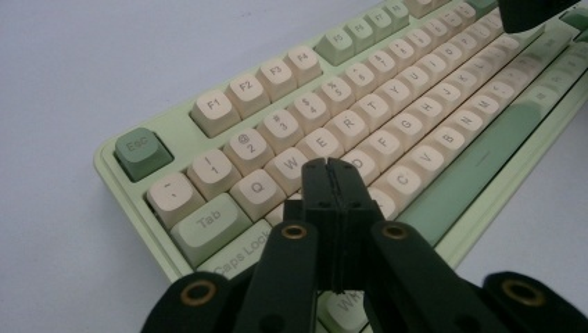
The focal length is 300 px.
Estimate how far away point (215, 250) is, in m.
0.12
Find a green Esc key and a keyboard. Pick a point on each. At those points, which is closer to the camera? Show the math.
Green Esc key: pixel (142, 153), depth: about 12.5 cm
Keyboard: pixel (437, 100), depth: about 16.6 cm
Comparison: 12.5 < 16.6
Closer: green Esc key
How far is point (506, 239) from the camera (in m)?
0.15
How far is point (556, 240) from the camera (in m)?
0.15
